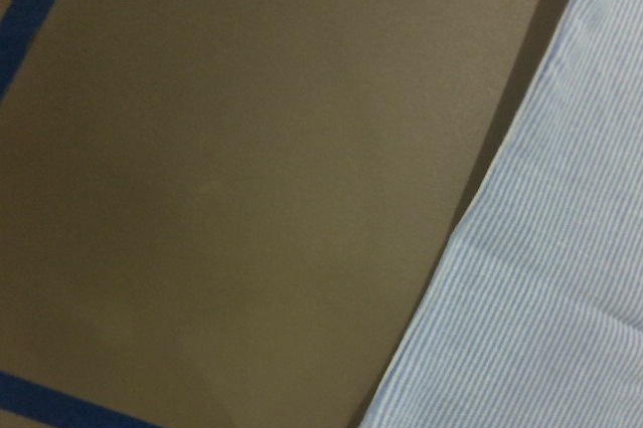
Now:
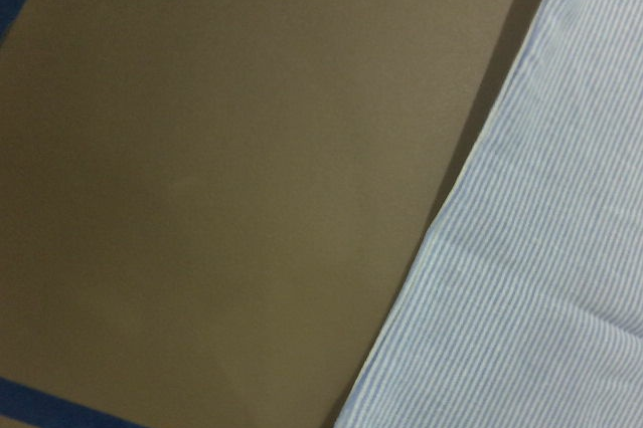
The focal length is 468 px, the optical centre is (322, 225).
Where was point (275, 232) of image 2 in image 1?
[299, 236]
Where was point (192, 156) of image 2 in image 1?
[218, 160]
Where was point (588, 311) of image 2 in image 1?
[612, 316]
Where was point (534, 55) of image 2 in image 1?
[560, 58]
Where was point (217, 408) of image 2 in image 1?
[242, 412]
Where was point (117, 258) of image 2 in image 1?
[143, 262]
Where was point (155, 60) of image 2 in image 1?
[181, 64]
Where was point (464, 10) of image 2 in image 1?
[489, 12]
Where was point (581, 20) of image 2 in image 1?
[606, 22]
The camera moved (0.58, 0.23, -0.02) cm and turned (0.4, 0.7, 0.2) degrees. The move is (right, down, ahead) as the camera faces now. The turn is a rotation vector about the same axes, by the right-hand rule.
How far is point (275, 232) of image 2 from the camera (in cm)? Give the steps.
In image 1: (299, 236)
Lens distortion: small
Corrected for the turn = (299, 236) rotated by (-0.4, -0.7, -0.2) degrees = (293, 239)
Shift in x = 293 - 275 = 18 px
Pixels from centre = 293 - 322 = -29 px
Depth = (focal length * move right - pixels from centre * move ahead) / shift = (468 * 0.58 - (-29) * (-0.02)) / 18 = (271.44 - 0.58) / 18 = 270.86 / 18 = 15.0 cm
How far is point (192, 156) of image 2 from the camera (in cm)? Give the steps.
In image 1: (218, 160)
Lens distortion: small
Corrected for the turn = (218, 160) rotated by (-0.4, -0.7, -0.2) degrees = (212, 164)
Shift in x = 212 - 192 = 20 px
Pixels from centre = 212 - 322 = -110 px
Depth = (focal length * move right - pixels from centre * move ahead) / shift = (468 * 0.58 - (-110) * (-0.02)) / 20 = (271.44 - 2.2) / 20 = 269.24 / 20 = 13.5 cm
